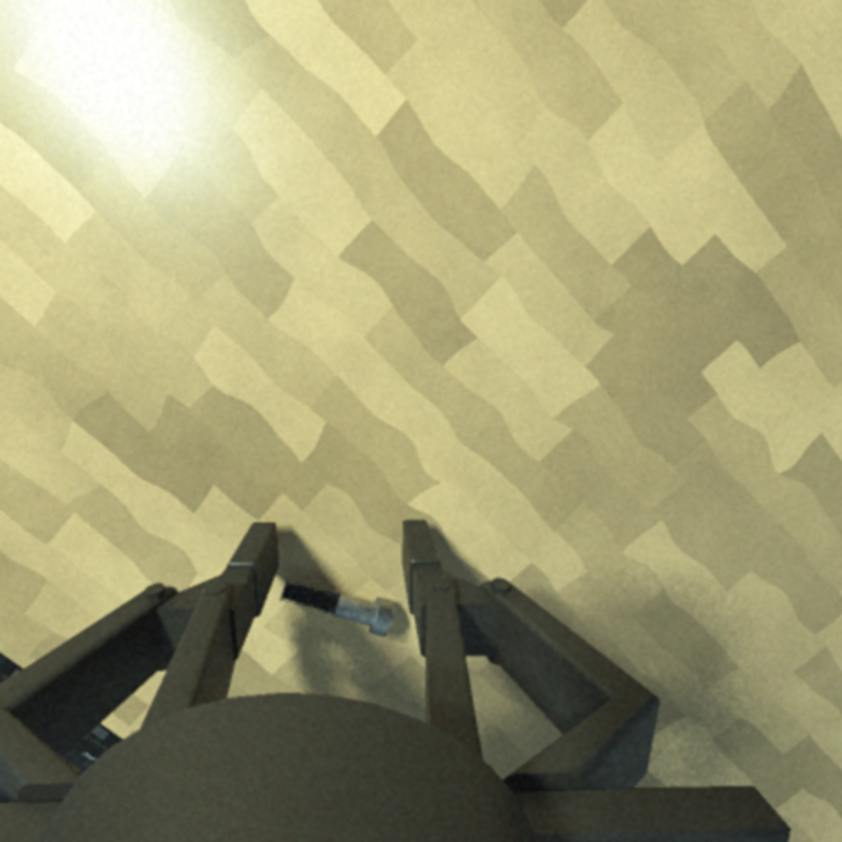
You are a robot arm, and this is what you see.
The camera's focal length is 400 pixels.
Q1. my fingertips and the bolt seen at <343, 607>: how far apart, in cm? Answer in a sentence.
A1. Right now, the bolt seen at <343, 607> is 2.3 cm from the gripper tips.

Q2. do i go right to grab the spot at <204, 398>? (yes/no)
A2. no

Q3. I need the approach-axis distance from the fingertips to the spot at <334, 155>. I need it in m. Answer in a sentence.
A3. The forward offset of the spot at <334, 155> from the gripper's fingertips along the approach axis is 0.009 m.

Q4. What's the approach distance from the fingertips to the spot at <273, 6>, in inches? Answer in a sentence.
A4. The gripper's remaining advance to be level with the spot at <273, 6> is 0.4 in.

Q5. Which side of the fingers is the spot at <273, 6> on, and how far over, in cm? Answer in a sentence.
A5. The arm's lateral step to align the jaws with the spot at <273, 6> is 1.6 cm left.

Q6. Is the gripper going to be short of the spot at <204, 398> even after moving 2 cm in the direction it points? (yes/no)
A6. no

